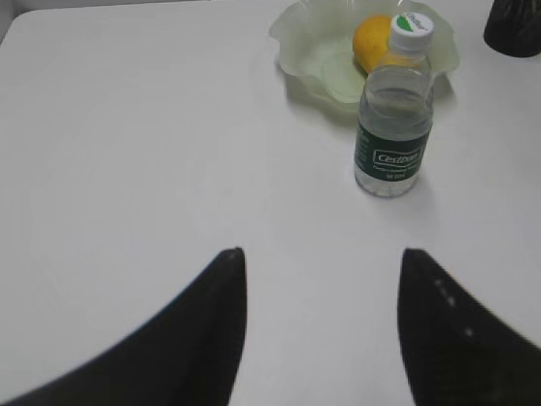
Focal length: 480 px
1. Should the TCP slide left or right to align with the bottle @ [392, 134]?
Right.
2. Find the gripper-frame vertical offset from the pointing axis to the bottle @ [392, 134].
51 millimeters down.
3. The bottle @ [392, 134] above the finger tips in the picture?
Yes.
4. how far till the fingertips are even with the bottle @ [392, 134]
267 millimeters.
